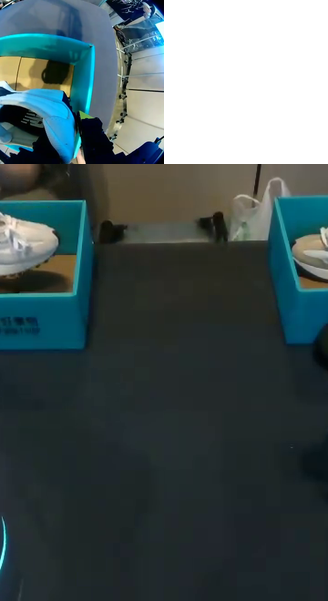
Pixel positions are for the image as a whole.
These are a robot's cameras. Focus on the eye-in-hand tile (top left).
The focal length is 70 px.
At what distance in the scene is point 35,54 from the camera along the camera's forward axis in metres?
0.180

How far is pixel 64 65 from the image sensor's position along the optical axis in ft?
0.823

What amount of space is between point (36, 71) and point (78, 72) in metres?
0.145

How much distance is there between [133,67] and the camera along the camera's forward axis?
1428 millimetres

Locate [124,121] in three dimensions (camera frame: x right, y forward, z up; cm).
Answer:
(112.8, 142.0, -97.5)

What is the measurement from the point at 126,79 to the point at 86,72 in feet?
5.322

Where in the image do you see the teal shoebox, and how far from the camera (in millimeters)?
(86, 78), 147 millimeters

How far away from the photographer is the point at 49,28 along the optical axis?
235mm

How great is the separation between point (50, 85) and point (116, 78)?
0.313 m

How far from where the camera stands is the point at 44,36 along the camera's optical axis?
0.346ft

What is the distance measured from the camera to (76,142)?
0.125m

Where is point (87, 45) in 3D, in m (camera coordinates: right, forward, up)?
(0.012, 0.136, 0.075)

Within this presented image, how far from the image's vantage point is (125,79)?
1.414 m

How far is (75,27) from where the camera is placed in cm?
28.0

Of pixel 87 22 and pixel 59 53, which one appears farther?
pixel 87 22

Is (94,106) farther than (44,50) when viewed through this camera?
Yes

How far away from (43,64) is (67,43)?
0.143 meters

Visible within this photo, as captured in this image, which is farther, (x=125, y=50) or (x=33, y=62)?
(x=125, y=50)
